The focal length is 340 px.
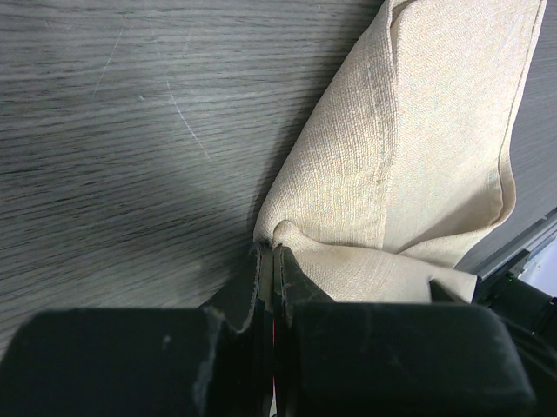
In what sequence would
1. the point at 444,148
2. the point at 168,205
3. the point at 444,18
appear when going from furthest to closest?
the point at 444,148, the point at 444,18, the point at 168,205

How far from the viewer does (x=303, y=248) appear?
160 mm

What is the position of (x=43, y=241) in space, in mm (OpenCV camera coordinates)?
(-68, 9, 97)

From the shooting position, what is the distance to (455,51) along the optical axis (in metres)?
0.177

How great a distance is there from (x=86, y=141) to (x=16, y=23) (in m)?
0.029

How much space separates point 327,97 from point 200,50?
55 millimetres

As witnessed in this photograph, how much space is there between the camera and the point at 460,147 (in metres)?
0.229

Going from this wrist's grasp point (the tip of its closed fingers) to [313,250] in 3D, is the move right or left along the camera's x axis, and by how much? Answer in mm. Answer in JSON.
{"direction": "right", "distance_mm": 20}

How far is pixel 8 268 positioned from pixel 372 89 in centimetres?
13.7

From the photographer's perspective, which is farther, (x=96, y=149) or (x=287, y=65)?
(x=287, y=65)

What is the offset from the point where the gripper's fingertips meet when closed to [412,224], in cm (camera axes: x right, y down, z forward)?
(9.4, -0.9, 8.4)

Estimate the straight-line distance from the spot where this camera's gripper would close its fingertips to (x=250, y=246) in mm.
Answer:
10

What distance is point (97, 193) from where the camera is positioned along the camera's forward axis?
0.100 metres

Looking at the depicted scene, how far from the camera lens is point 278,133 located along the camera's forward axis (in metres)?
0.131

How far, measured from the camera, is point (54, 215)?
9.5 cm

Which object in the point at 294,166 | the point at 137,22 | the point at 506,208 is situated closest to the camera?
the point at 137,22

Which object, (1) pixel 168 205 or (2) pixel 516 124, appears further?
(2) pixel 516 124

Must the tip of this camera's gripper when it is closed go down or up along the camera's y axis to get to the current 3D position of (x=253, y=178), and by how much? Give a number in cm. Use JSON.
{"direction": "up", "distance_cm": 3.1}

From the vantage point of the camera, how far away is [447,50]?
17.3 centimetres

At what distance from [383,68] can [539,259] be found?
67.1 centimetres

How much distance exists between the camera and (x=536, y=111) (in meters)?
0.295

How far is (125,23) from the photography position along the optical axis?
3.37 inches

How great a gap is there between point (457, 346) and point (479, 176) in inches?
11.10

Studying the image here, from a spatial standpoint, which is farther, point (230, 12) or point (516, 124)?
point (516, 124)

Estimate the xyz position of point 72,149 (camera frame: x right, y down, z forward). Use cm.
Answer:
(-5.6, -1.6, 9.1)

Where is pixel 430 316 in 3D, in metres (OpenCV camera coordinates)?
(0.015, 0.011, 0.034)

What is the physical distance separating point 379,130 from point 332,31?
0.045m
